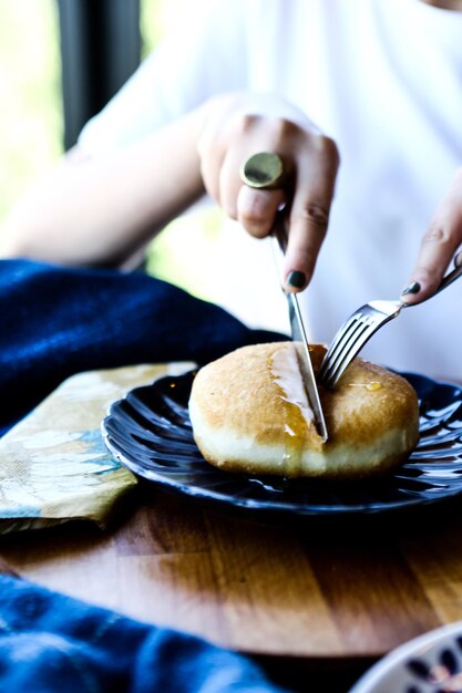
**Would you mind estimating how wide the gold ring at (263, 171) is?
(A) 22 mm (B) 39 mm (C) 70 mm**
(A) 22 mm

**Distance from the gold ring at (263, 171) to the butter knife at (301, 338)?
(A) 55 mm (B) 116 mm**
(B) 116 mm

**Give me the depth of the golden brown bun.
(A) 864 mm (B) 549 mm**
(B) 549 mm

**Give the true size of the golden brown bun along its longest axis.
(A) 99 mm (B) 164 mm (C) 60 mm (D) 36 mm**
(A) 99 mm

